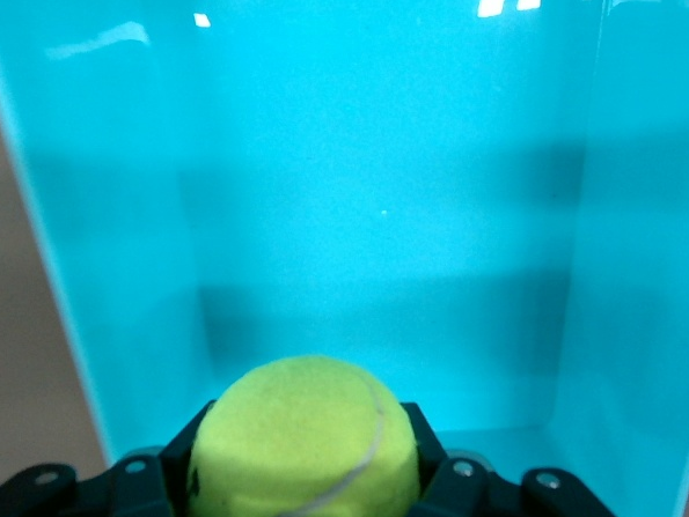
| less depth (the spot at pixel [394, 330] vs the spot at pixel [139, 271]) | The spot at pixel [139, 271] |
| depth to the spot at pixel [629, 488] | 21.8 cm |
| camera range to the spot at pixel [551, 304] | 27.2 cm |
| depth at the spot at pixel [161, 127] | 22.9 cm |
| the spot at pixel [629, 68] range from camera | 20.2 cm |
